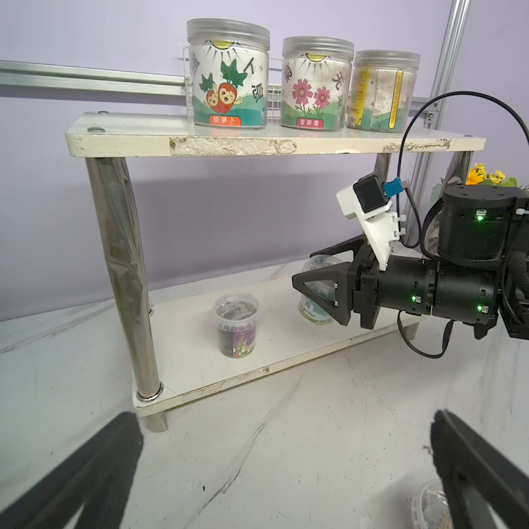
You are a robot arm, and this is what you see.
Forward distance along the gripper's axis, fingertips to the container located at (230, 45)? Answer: Approx. 269 millimetres
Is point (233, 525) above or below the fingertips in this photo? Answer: Below
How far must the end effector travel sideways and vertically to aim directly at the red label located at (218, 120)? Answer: 72 millimetres left, then 71 millimetres up
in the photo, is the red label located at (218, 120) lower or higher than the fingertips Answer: Higher
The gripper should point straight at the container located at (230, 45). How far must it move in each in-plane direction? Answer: 55 millimetres left, then 130 millimetres up
